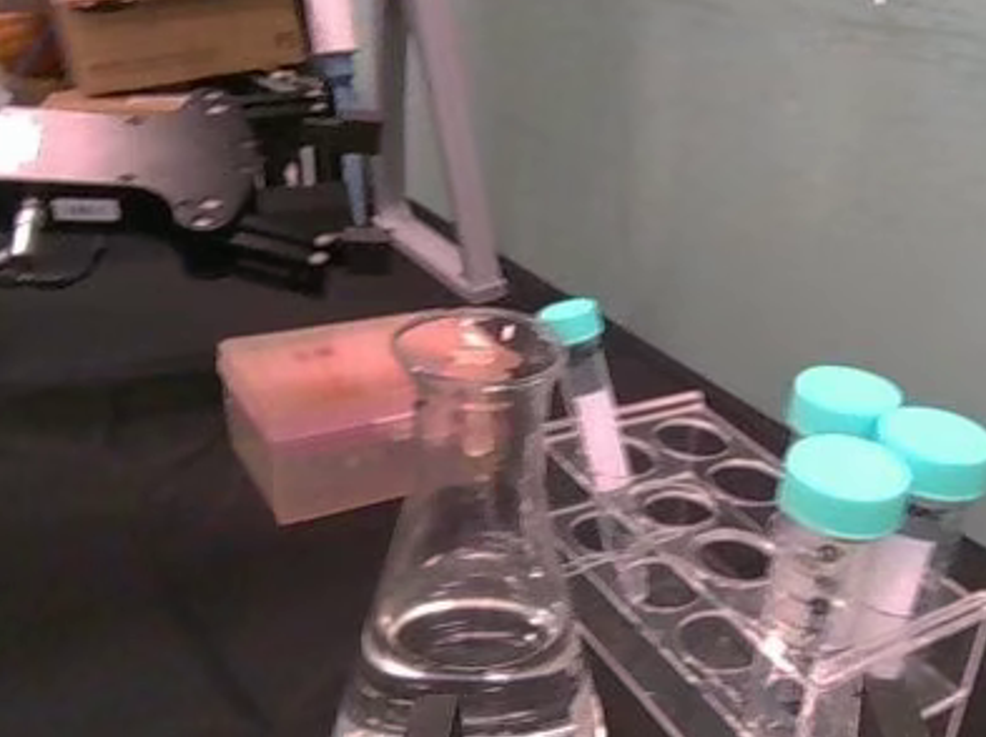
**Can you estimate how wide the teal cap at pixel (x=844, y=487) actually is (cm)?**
Somewhere near 3.2 centimeters.

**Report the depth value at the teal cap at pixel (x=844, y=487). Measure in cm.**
Estimated at 26.0 centimeters.

